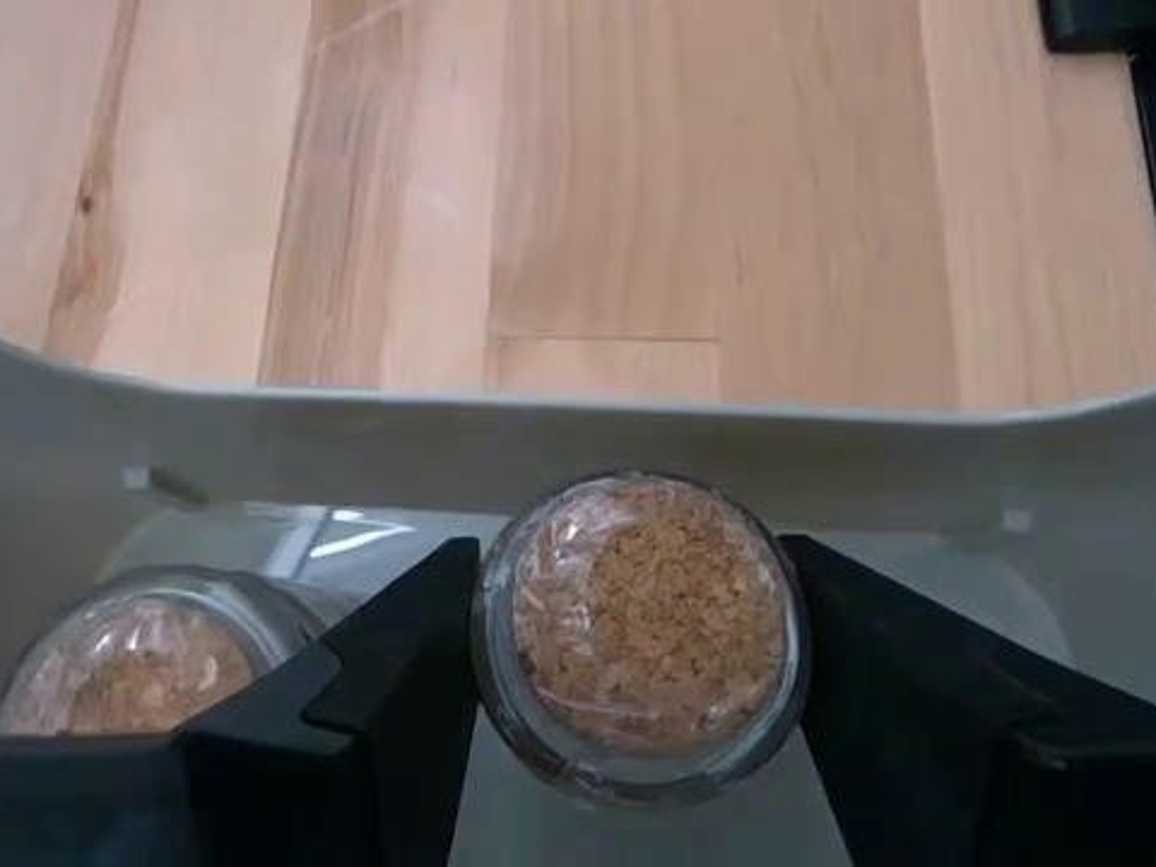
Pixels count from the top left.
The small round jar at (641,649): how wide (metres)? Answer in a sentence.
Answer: To fit around the small round jar at (641,649), the fingers should spread 0.036 m.
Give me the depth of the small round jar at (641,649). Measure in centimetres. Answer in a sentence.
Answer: Seen from the camera, the small round jar at (641,649) lies at a depth of 8.2 cm.
